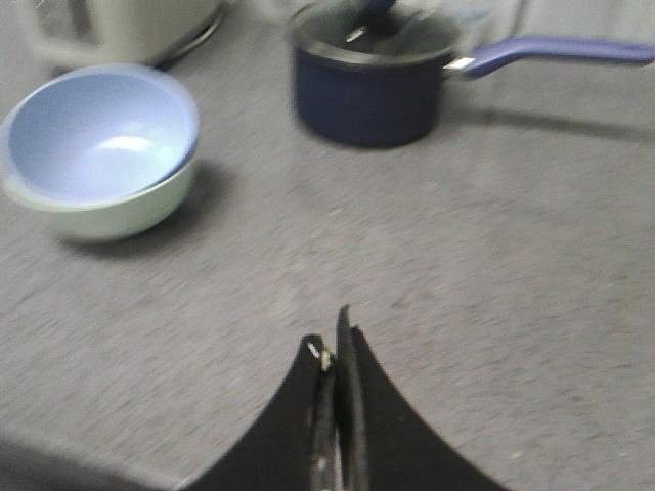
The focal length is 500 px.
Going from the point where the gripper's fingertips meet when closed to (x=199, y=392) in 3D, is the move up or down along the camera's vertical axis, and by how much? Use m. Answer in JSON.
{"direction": "down", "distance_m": 0.062}

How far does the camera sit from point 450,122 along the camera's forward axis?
548 mm

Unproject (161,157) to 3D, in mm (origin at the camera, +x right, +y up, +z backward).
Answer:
(-142, 67, -440)

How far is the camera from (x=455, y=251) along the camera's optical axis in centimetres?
39.5

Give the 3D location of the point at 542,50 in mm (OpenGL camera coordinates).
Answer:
(197, 165, -457)

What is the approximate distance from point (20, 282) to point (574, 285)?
1.306 feet

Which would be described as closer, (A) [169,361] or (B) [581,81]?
(A) [169,361]

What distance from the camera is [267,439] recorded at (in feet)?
0.241

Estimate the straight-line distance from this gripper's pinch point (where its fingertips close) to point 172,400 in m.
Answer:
0.211

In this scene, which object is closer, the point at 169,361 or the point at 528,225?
the point at 169,361

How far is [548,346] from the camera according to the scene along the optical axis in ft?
1.079

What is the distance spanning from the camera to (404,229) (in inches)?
16.26

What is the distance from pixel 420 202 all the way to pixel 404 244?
0.060 m

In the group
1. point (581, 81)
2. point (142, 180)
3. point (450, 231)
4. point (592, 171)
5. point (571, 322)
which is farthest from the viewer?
point (581, 81)

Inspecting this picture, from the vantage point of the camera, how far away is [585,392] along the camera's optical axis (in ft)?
0.998

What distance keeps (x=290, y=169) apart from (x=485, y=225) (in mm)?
183

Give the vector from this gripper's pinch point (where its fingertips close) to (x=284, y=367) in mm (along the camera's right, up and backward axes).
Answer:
(-28, -51, -196)

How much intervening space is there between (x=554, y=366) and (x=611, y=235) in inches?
6.08

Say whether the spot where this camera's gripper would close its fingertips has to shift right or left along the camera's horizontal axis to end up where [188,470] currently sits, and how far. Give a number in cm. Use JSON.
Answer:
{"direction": "left", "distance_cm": 7.4}

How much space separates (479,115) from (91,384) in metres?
0.461

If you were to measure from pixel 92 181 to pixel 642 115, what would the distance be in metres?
0.575

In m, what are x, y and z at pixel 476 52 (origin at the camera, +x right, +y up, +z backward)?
(0.145, 0.173, -0.485)

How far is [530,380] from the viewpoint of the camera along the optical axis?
1.016 feet

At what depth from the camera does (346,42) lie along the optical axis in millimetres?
451

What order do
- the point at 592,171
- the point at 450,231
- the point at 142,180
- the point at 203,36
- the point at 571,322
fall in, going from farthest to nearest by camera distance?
1. the point at 203,36
2. the point at 592,171
3. the point at 142,180
4. the point at 450,231
5. the point at 571,322

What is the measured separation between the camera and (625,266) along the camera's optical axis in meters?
0.387

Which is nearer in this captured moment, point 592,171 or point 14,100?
point 592,171
